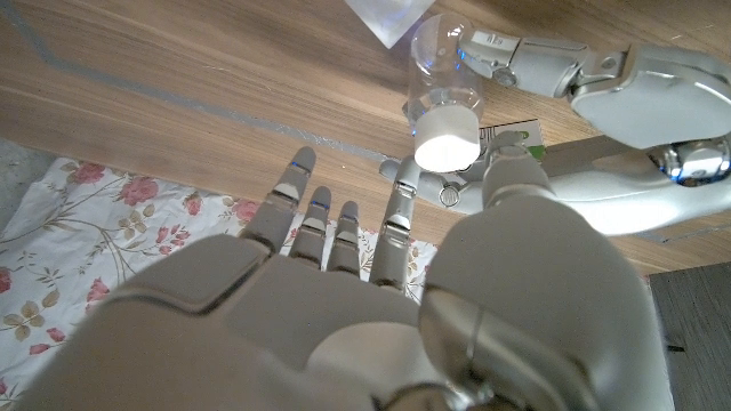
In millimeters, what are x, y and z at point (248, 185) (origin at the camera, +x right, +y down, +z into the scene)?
(-237, -51, 493)

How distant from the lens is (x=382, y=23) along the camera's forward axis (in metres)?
0.18

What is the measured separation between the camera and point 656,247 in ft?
1.75

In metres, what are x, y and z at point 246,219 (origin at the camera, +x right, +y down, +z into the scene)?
(-0.269, 0.011, 0.549)

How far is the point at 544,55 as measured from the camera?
133 millimetres

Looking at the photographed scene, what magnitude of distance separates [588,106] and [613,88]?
0.01 m

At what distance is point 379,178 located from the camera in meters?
0.43

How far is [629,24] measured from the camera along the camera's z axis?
20.6 cm

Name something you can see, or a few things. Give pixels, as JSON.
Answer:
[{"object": "white cap", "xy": [449, 135]}]

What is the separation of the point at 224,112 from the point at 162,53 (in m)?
0.08

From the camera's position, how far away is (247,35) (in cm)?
24.6

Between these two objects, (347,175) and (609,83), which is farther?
(347,175)

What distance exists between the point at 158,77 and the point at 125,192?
0.32 m

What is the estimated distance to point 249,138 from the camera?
374 mm

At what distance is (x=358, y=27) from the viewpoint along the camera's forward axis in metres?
0.23

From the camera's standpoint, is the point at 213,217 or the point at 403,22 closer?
the point at 403,22

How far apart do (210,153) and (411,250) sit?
464 mm
